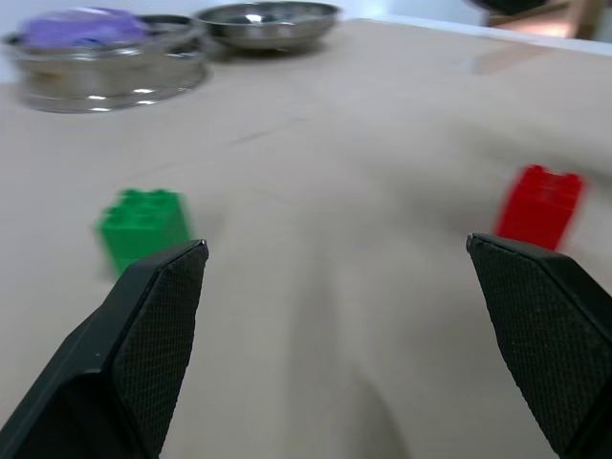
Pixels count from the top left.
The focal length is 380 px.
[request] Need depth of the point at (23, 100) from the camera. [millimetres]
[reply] 470 mm
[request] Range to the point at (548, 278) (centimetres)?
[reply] 7.0 cm
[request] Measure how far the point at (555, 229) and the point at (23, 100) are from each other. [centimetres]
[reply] 58.3 cm
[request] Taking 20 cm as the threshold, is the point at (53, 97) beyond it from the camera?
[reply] yep
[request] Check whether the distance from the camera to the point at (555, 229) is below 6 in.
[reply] nope
